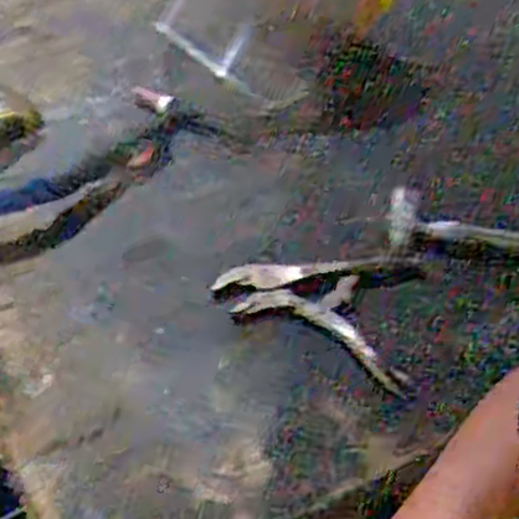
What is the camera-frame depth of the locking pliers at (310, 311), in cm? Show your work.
Opposite edges: (235, 267), (420, 267)
True size across the view ≈ 19.3 cm
Apparent size = 420 - 235 = 185 px
Focal length ≈ 890 px
Depth = focal length × true size / apparent size = 890 × 19.3 / 185 = 92.8 cm
